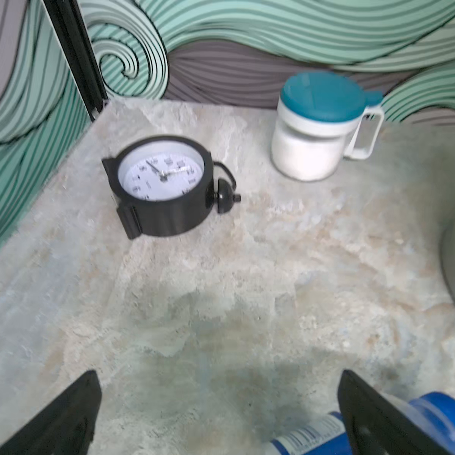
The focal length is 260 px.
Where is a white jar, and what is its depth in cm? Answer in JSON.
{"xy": [316, 133], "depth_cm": 25.1}
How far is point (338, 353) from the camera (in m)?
0.20
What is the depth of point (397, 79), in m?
0.36
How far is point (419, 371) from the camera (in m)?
0.19
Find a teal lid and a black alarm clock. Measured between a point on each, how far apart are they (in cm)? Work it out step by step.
Teal lid: at (321, 95), depth: about 25.3 cm
Black alarm clock: at (160, 173), depth: about 26.9 cm
Difference across the image: about 17.7 cm
Depth difference = 26.9 - 25.3 = 1.6 cm
Straight-line distance = sqrt(difference across the image^2 + depth difference^2) = sqrt(17.7^2 + 1.6^2) = 17.8 cm
